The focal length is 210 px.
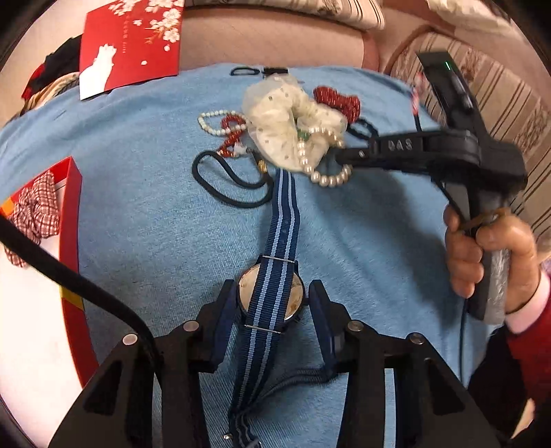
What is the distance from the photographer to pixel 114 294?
0.348ft

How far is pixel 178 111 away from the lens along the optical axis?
22.0cm

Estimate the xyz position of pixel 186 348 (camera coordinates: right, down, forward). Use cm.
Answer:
(-3.1, 4.2, 6.3)

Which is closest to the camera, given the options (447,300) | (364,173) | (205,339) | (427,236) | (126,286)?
(205,339)

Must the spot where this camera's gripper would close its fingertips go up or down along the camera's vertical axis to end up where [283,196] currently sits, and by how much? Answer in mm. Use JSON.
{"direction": "up", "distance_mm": 61}

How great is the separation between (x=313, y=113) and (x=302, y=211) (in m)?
0.137

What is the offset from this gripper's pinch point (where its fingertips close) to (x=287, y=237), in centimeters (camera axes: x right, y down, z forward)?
(0.8, -3.1, 0.6)

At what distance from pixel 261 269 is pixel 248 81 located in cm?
32.8

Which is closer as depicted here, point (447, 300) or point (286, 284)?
point (286, 284)

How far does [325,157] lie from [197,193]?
134mm

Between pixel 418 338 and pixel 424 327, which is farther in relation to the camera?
pixel 424 327

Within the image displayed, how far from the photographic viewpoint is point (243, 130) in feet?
0.687

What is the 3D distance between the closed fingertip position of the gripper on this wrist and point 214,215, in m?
0.067

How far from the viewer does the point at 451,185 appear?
4.48 inches

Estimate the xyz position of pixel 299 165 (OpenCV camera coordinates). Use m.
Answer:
(0.023, -0.060, 0.188)

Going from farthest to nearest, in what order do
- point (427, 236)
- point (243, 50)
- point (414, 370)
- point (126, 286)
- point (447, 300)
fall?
point (243, 50) → point (427, 236) → point (447, 300) → point (126, 286) → point (414, 370)

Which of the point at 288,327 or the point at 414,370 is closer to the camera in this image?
the point at 414,370

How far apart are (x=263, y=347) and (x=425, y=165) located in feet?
0.477

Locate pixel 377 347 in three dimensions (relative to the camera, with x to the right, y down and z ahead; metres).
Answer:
(0.037, 0.042, 0.062)

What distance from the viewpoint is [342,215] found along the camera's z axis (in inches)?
6.75

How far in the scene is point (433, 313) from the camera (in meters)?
0.132

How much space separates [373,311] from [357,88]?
1.567 feet

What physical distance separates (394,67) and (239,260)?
31.70 inches

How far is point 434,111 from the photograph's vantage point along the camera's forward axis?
1.421 feet

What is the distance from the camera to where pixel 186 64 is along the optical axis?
364 mm

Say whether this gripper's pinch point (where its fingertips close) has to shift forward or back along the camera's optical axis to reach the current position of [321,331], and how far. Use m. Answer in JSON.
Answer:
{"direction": "back", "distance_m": 0.044}

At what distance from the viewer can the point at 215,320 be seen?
8.1cm
